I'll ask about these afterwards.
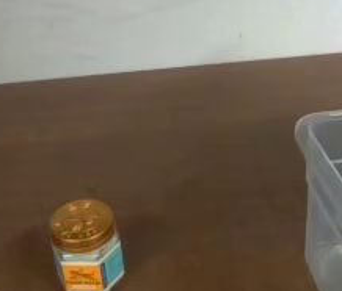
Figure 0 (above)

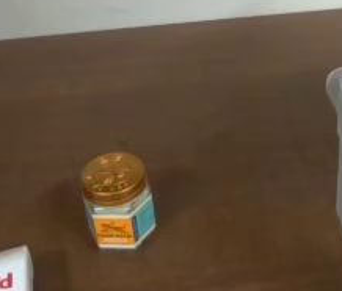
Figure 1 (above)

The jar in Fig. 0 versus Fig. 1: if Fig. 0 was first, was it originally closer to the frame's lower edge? yes
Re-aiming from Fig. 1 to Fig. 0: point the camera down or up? up
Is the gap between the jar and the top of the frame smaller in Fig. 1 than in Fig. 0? yes
